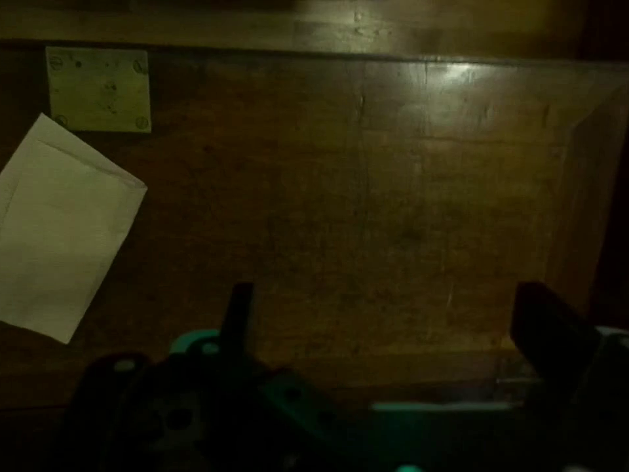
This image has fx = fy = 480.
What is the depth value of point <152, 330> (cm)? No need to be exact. Approx. 46cm.
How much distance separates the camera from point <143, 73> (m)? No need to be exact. Approx. 0.40m.
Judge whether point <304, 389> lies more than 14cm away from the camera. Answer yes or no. No.
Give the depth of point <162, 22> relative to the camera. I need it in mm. Approx. 1079mm.
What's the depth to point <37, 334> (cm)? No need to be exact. Approx. 44cm.
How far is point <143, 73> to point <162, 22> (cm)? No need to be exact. Approx. 79cm.
